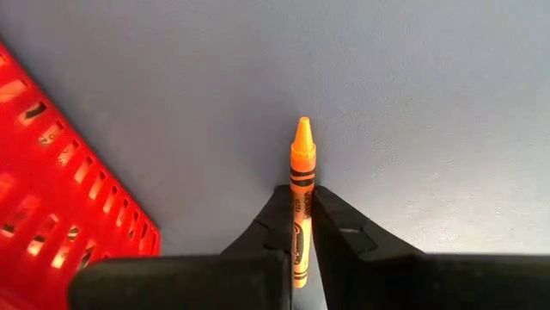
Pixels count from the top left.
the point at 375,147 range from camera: 9.3 centimeters
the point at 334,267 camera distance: 7.4 centimeters
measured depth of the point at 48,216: 7.4 centimeters
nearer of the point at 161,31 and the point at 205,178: The point at 161,31
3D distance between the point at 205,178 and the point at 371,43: 6.7 centimeters
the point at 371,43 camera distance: 7.3 centimeters
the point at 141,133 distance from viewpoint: 8.8 centimeters
